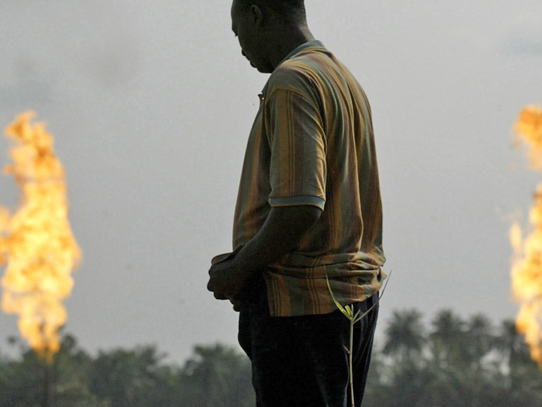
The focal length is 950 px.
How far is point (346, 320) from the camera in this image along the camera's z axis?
9.11ft

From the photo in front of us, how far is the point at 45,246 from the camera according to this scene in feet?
148

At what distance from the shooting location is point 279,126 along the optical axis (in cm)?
265

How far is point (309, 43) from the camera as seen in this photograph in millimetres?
2965

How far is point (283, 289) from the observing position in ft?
8.94

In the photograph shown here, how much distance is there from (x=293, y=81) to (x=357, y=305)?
2.25 feet

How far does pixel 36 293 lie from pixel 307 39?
50493 mm

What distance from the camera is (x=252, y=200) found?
2784 mm

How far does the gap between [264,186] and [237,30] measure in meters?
0.56

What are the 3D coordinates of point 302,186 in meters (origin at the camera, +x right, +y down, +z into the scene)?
(0.09, -0.05, 2.61)

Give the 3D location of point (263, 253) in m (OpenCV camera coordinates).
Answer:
(-0.02, 0.14, 2.66)

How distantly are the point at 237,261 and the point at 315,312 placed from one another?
0.88ft

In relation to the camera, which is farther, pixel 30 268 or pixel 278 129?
pixel 30 268

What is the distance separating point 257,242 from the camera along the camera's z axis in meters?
2.66

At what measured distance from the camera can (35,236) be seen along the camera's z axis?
4421cm

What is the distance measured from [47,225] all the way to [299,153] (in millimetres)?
43908

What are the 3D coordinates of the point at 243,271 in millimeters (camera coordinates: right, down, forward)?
(-79, 194, 2724)

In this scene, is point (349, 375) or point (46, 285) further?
point (46, 285)

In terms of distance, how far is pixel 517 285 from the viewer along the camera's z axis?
50.5 m

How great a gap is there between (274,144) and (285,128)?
0.06m
